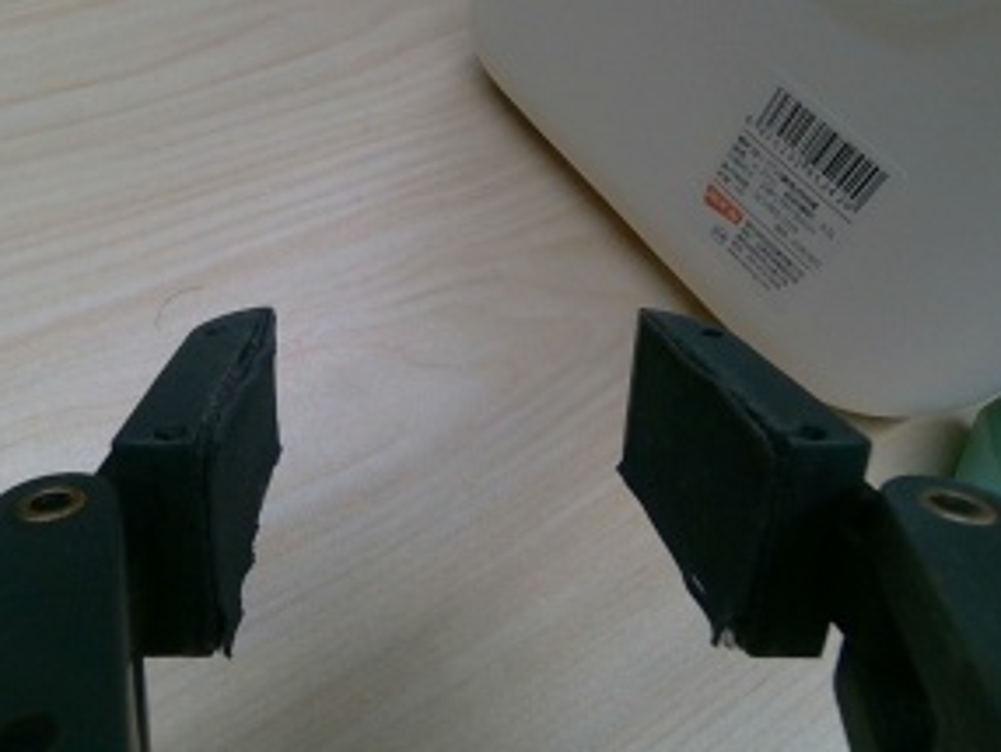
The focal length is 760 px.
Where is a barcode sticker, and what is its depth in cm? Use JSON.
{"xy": [796, 183], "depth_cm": 13.7}
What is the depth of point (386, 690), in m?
0.133
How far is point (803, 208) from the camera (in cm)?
13.8
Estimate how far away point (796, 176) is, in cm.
13.7
